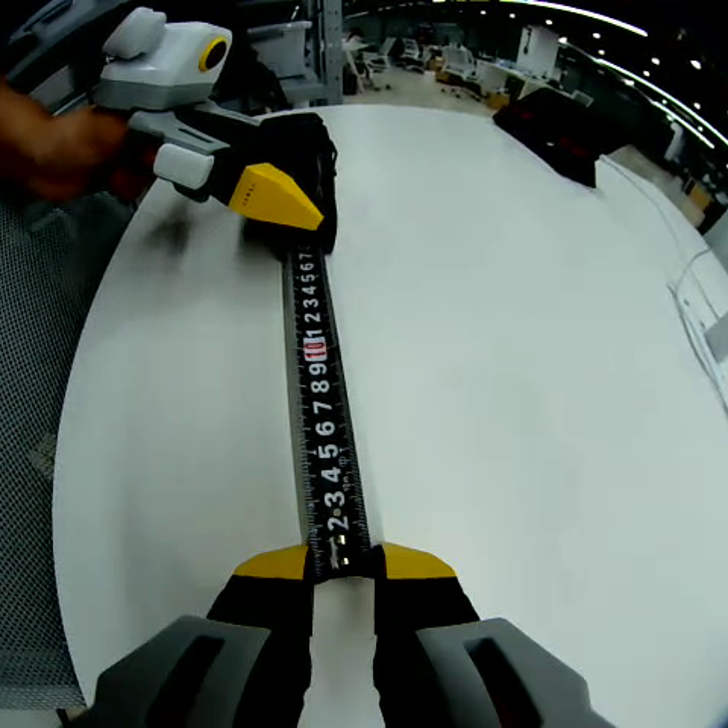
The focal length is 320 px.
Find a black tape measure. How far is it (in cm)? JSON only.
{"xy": [338, 542], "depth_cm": 10.5}
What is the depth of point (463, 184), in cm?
24.2
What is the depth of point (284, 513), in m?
0.13
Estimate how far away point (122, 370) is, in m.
0.16
